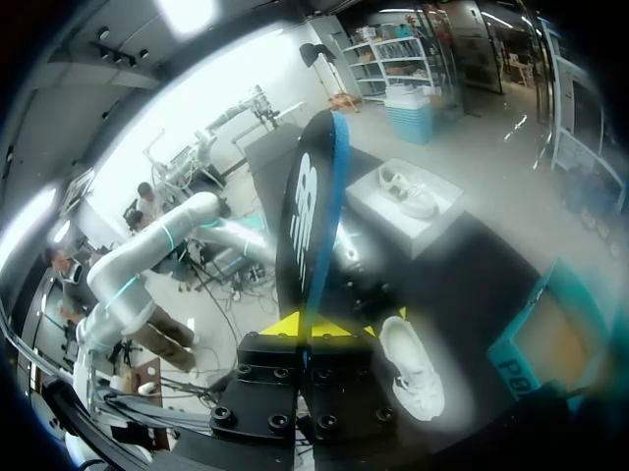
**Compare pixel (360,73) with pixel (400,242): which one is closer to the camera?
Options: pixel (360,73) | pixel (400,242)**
pixel (400,242)

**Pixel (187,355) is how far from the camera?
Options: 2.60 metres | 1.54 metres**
1.54 metres

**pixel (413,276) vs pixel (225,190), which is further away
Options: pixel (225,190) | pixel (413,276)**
pixel (225,190)

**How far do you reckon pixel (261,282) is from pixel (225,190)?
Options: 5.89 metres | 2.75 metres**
2.75 metres

